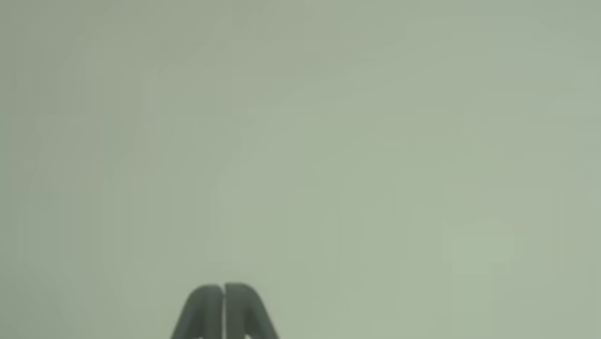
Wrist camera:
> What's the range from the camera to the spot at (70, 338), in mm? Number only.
793
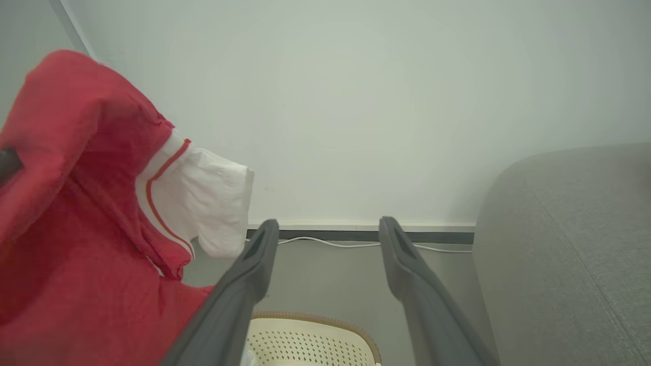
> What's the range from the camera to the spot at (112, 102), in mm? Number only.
138
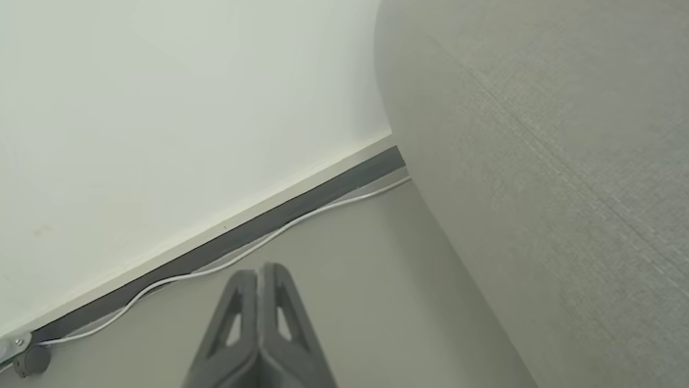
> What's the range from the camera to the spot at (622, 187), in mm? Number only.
229
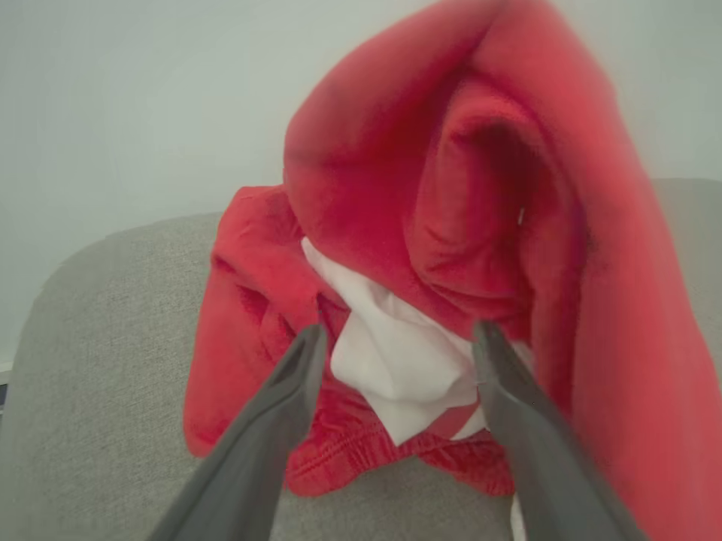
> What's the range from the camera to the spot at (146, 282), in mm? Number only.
233
